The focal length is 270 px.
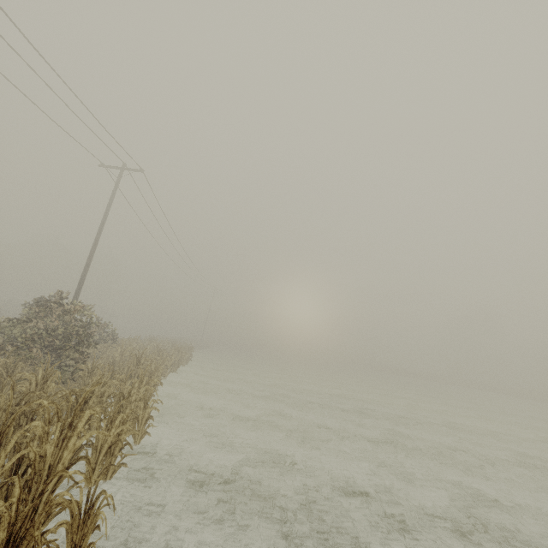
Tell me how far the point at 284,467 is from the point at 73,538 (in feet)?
17.3

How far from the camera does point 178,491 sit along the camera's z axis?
5395 millimetres

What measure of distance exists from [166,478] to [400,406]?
62.8ft

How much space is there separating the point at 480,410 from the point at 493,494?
81.7ft

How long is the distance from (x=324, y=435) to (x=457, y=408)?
22726 mm

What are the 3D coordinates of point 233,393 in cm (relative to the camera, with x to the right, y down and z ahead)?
(-236, 692, 1587)

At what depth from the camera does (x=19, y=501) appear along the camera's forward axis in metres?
2.32

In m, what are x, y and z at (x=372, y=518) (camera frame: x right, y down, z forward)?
(1.96, 4.89, 5.48)

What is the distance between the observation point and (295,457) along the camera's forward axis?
794 centimetres

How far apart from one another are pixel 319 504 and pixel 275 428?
491 centimetres

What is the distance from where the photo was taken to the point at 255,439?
8914 mm

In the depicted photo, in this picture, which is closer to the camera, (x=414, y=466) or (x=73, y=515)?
(x=73, y=515)

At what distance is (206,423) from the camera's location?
9.84m

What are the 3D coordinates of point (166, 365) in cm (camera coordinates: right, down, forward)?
(-653, 554, 1666)

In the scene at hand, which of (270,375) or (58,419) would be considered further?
(270,375)

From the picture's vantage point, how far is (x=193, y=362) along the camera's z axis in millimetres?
29531

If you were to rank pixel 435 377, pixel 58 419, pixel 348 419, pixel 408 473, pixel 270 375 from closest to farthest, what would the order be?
pixel 58 419
pixel 408 473
pixel 348 419
pixel 270 375
pixel 435 377

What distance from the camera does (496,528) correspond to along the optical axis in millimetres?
5770

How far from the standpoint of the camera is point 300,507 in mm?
5496

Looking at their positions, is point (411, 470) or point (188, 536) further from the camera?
point (411, 470)

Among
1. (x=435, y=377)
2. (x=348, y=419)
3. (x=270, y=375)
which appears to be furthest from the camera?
(x=435, y=377)

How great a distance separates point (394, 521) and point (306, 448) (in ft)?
11.9
